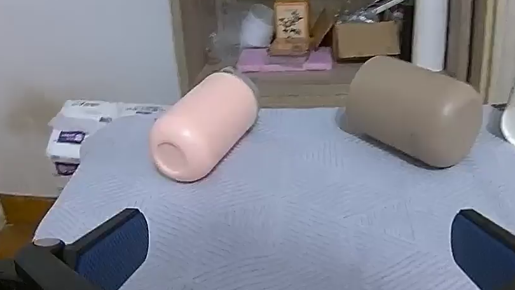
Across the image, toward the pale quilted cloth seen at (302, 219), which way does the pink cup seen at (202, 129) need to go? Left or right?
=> right
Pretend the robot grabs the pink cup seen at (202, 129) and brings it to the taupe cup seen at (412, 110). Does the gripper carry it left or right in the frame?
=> right
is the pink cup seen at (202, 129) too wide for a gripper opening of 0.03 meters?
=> yes
